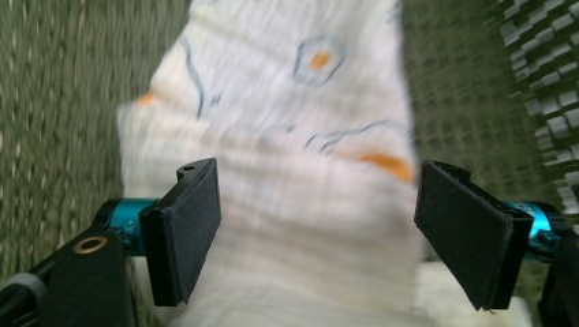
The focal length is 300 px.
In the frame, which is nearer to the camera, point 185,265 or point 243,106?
point 185,265

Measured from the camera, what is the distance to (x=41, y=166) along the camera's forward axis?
0.145 metres

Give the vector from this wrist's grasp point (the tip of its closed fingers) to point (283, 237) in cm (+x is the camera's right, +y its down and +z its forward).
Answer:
(-1.3, 3.0, 3.1)

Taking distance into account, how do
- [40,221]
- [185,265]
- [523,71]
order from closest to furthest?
1. [185,265]
2. [40,221]
3. [523,71]

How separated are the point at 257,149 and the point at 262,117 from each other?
0.019 meters

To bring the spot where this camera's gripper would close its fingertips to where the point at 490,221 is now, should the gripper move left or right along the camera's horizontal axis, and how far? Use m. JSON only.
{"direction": "right", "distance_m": 0.036}

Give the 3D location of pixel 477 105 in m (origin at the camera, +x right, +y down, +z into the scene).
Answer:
(0.105, -0.032, 0.163)

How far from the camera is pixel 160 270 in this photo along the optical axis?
0.222 feet

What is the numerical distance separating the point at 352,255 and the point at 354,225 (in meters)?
0.014

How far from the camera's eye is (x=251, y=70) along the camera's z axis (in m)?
0.165

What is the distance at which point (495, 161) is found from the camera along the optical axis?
0.509 ft

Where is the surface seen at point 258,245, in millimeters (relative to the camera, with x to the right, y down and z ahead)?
(-14, 41, 144)

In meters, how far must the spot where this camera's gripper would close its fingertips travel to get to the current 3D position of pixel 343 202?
0.040

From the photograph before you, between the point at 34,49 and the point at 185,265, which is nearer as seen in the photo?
the point at 185,265

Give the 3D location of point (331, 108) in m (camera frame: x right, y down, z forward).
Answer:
(0.023, -0.030, 0.162)

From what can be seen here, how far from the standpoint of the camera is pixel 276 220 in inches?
5.66

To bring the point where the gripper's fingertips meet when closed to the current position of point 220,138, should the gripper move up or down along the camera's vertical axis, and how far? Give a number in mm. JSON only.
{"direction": "up", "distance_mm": 19}

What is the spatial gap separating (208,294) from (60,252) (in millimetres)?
89

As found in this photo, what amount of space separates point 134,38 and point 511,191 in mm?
221

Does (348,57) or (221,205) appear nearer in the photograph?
(221,205)

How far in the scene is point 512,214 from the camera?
0.065m

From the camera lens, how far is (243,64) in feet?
0.544

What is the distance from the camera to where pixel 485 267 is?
0.069m

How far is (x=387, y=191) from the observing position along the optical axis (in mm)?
150

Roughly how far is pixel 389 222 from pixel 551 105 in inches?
4.03

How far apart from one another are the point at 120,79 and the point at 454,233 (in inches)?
6.75

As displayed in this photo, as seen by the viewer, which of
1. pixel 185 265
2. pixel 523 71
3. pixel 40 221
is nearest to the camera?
pixel 185 265
